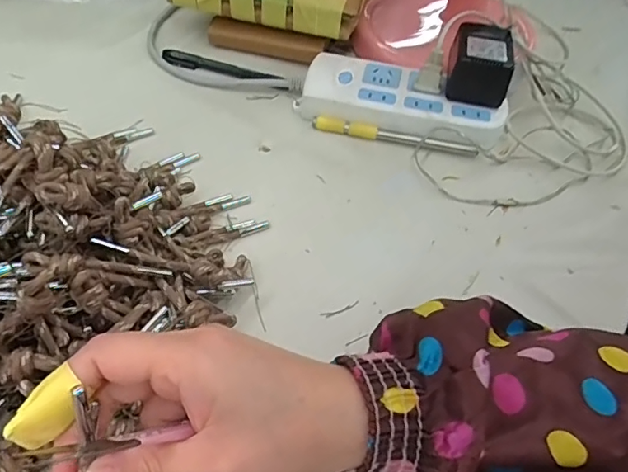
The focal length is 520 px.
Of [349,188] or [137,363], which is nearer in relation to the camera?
[137,363]

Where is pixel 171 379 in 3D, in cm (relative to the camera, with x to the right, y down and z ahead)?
(-5.3, 5.4, 19.3)

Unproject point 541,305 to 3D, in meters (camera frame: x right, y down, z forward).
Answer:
(0.161, 0.049, 0.364)

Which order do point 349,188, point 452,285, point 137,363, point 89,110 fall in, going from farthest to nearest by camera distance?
point 89,110 → point 349,188 → point 452,285 → point 137,363

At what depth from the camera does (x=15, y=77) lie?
19.34 inches

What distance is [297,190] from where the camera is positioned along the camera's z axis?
0.423 metres

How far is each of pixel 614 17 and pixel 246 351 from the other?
72.7cm

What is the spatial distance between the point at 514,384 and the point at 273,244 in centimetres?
20.6

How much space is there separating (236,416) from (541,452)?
0.134 m

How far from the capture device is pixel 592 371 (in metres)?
0.248

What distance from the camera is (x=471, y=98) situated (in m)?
0.462

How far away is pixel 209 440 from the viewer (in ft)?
0.634

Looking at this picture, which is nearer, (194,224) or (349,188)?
(194,224)

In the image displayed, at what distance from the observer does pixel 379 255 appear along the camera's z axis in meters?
0.392

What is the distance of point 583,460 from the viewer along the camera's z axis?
221mm

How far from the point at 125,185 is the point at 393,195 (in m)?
0.207

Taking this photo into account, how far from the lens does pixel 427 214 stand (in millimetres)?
415

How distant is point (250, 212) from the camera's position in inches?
16.04

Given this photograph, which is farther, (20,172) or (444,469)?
(20,172)

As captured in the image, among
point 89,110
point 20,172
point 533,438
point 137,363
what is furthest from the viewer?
point 89,110

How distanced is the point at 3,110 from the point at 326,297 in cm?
25.1

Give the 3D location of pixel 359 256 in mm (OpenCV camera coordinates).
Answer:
(35, 15, 390)

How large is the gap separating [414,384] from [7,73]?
48.9 centimetres
